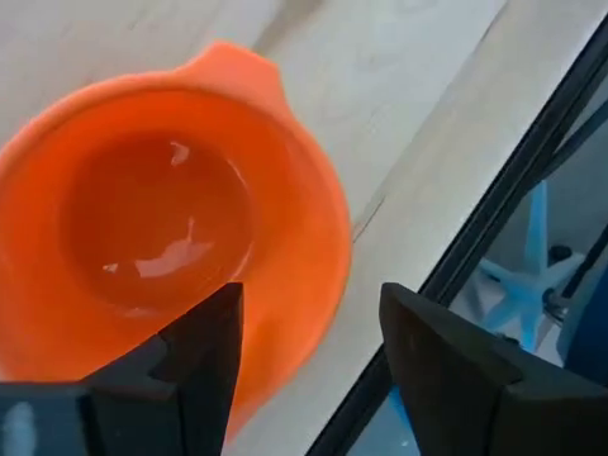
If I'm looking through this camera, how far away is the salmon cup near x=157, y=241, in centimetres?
13.4 centimetres.
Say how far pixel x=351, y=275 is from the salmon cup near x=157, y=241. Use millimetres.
83 millimetres.
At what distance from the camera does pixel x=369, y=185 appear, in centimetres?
17.0 centimetres.
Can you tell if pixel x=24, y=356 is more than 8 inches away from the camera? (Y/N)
N.
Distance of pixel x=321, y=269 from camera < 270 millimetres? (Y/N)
Y.
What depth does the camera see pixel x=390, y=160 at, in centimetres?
17.1 centimetres.
